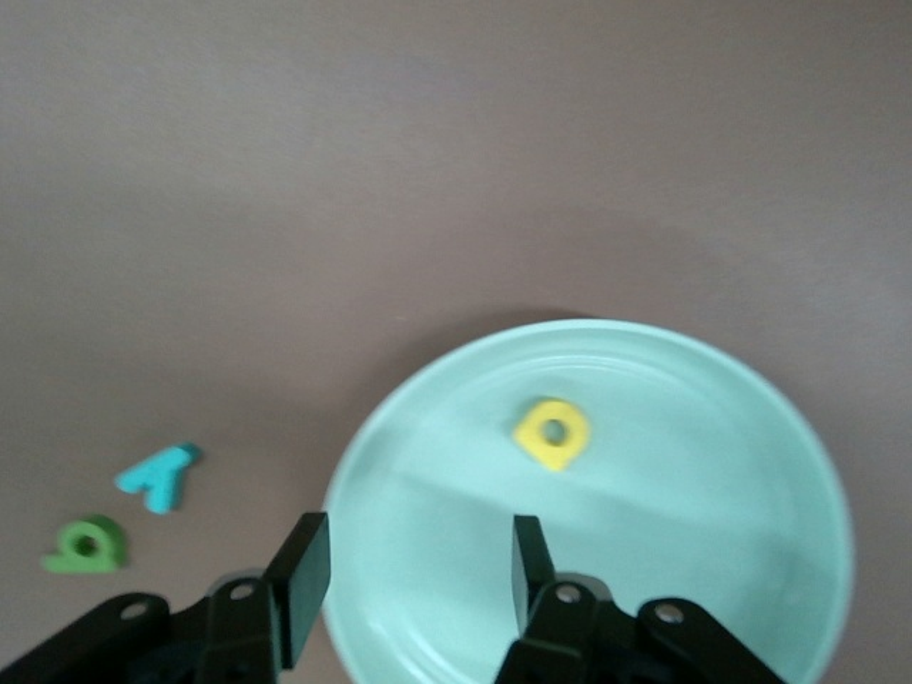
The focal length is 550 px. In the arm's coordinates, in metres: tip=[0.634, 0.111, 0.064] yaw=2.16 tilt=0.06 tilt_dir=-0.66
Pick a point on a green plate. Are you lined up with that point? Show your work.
Green plate: at (686, 569)
Going straight down, the gripper lands at: (440, 470)
Offset right in the image ≈ 0.101 m
Offset up in the image ≈ -0.042 m
Image right, in the arm's axes = (cos(yaw), sin(yaw)) = (cos(2.16), sin(2.16)) = (-0.556, 0.831)
Image up, in the arm's axes = (-sin(yaw), cos(yaw)) = (-0.831, -0.556)
Move = offset right · image right + offset up · image up = 0.101 · (-0.556, 0.831) + (-0.042) · (-0.831, -0.556) = (-0.021, 0.107) m
New position = tip + move = (0.634, 0.111) + (-0.021, 0.107) = (0.613, 0.218) m
Length of the move = √((-0.021)² + 0.107²) = 0.109 m
Lined up (within 0.02 m)? 0.109 ≥ 0.02, so no
